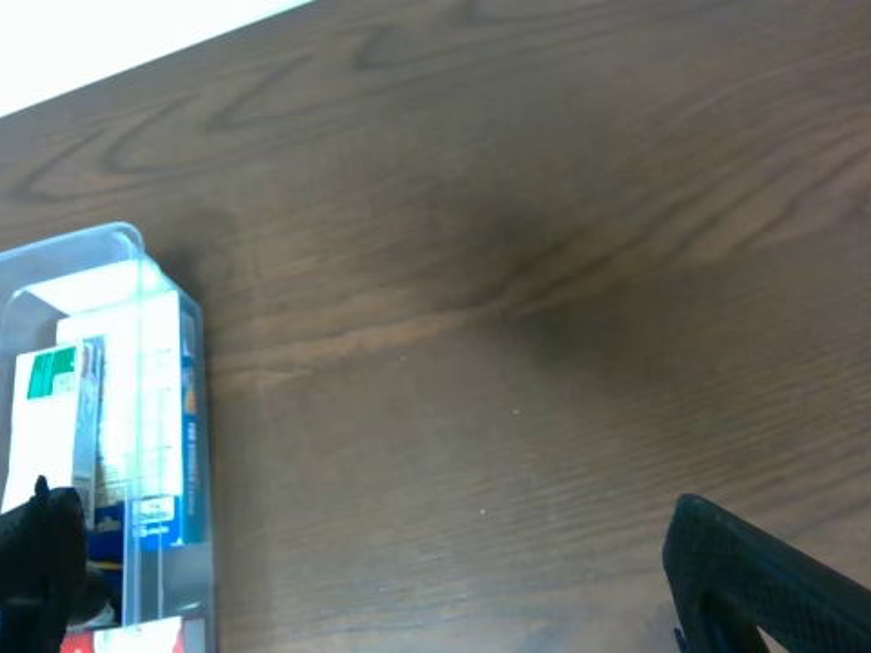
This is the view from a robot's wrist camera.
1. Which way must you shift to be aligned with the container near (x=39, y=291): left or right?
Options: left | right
left
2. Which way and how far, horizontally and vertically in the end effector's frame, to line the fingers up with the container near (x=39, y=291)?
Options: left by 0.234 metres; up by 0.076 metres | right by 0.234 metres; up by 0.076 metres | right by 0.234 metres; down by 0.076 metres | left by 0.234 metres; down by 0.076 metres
left by 0.234 metres; down by 0.076 metres
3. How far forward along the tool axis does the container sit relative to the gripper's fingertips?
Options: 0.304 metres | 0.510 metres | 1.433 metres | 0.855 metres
0.304 metres
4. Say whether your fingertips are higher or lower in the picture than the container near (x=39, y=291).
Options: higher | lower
lower
